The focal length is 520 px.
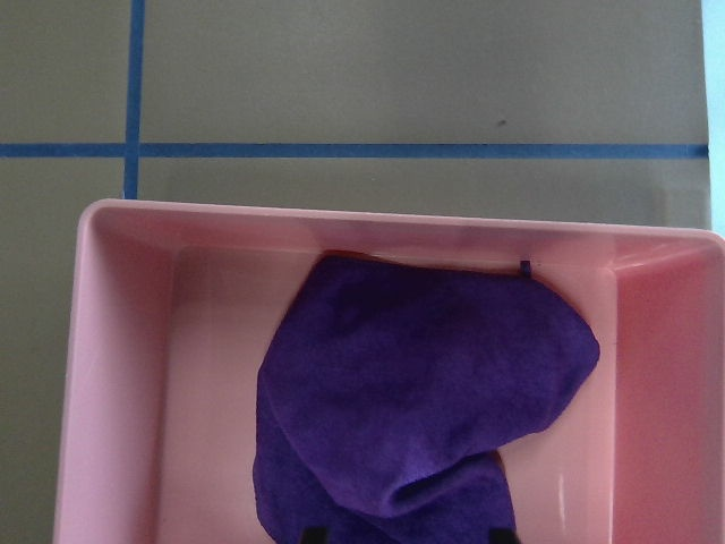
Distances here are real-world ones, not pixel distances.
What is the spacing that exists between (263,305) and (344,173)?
108 millimetres

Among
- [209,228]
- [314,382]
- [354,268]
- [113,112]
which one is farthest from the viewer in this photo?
[113,112]

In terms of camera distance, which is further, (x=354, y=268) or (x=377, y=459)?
(x=354, y=268)

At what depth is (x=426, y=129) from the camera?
37.0cm

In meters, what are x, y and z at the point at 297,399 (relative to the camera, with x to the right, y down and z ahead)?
(-0.041, 0.080, 0.325)

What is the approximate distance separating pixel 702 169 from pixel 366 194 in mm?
236

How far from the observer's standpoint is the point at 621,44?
14.64 inches

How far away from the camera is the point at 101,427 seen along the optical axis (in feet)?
0.95

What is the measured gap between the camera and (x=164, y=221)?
29.2 centimetres

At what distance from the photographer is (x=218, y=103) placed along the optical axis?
373 mm

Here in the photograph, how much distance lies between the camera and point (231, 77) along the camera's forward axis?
0.37 metres

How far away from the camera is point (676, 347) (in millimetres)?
302

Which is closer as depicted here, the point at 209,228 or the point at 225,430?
the point at 209,228

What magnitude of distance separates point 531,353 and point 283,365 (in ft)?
0.51

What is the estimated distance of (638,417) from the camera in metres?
0.33

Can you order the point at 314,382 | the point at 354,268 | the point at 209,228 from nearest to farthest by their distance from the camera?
the point at 209,228 → the point at 314,382 → the point at 354,268

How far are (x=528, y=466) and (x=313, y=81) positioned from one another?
304mm

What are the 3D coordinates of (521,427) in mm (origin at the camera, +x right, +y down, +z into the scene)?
(98, 98, 326)

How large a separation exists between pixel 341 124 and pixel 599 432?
10.82 inches

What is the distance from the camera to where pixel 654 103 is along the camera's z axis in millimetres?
369

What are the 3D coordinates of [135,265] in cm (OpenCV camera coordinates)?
(-13.6, -0.3, 31.1)

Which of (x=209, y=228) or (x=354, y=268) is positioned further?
(x=354, y=268)

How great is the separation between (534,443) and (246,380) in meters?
0.20
